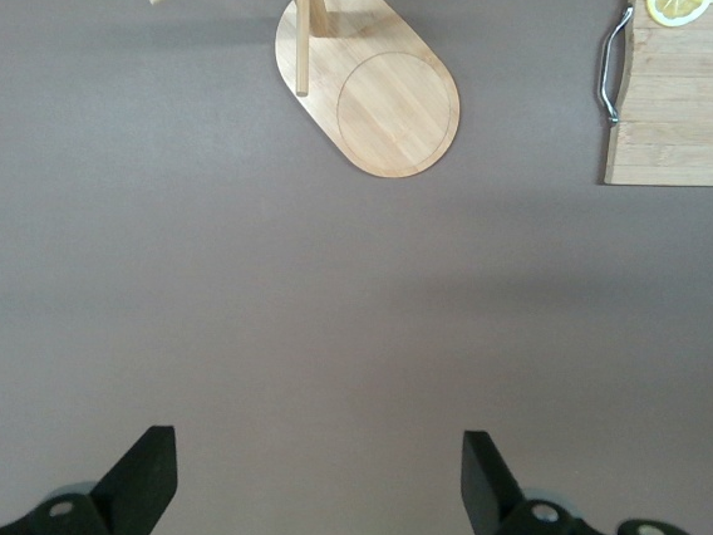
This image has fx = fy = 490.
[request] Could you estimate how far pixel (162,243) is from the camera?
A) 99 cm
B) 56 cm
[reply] B) 56 cm
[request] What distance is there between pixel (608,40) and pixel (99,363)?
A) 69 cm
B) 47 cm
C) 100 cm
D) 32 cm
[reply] A) 69 cm
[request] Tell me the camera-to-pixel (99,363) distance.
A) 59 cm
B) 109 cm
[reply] A) 59 cm
